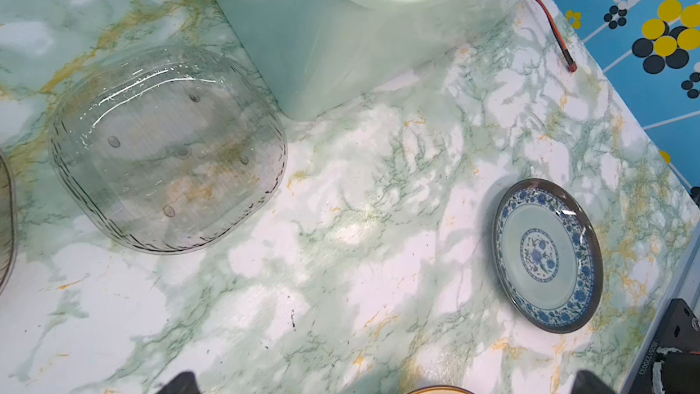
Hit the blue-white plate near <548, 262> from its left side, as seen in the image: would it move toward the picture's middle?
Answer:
no
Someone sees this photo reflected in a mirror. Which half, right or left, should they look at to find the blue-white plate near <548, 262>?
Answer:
left
